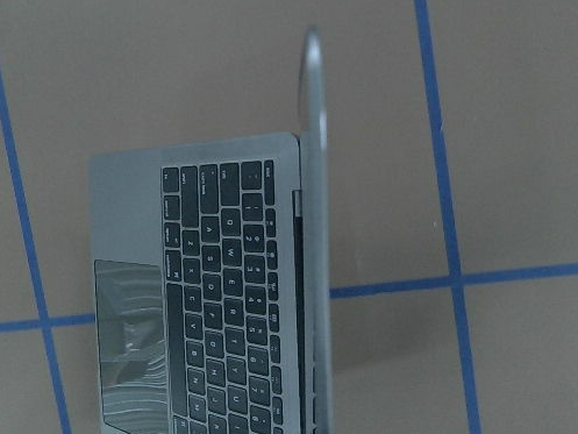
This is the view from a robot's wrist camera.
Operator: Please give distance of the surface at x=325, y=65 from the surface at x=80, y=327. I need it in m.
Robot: About 0.343 metres, straight-line.
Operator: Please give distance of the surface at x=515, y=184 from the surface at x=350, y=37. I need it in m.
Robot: About 0.186 metres, straight-line.
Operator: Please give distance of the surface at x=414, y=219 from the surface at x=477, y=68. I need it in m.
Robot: About 0.135 metres, straight-line.
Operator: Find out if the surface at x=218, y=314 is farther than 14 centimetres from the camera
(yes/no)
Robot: yes
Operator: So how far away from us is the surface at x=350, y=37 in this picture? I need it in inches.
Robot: Somewhere near 18.3 inches.
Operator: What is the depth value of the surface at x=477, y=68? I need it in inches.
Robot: 17.8 inches from the camera.
